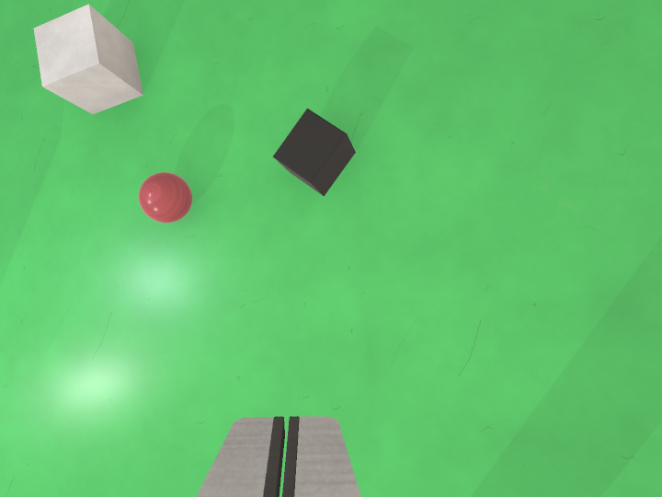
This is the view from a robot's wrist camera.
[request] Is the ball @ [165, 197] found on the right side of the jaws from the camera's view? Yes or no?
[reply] No
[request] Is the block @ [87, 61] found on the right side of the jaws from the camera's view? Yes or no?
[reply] No
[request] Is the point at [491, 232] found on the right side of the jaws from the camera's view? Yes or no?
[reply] Yes
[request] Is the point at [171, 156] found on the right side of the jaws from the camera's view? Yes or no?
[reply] No
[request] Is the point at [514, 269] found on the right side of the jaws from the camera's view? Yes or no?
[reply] Yes
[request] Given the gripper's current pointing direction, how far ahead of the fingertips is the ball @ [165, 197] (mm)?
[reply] 275
